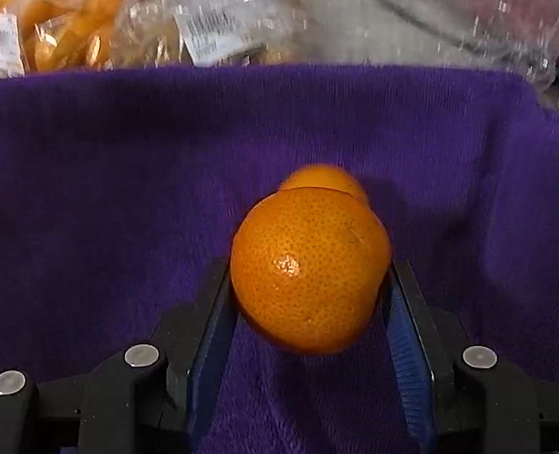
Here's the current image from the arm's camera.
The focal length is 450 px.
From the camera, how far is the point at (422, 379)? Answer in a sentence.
I'd estimate 0.078 m.
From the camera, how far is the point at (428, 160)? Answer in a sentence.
I'd estimate 0.163 m.
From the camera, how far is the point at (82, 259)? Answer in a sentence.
I'd estimate 0.176 m.
